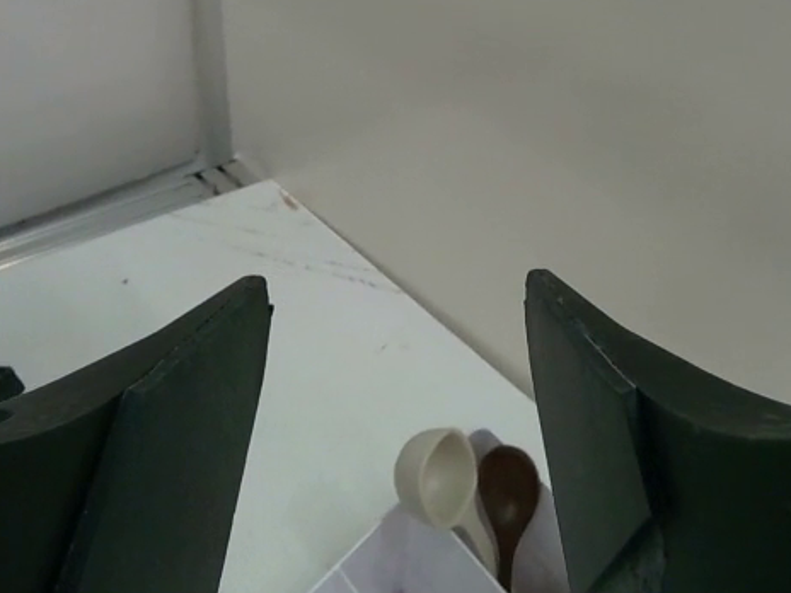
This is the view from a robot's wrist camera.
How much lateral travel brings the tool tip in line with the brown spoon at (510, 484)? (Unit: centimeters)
5.2 cm to the right

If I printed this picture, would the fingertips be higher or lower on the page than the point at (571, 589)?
Higher

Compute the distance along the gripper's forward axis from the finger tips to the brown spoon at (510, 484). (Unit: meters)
About 0.030 m

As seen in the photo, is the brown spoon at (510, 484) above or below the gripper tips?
Below

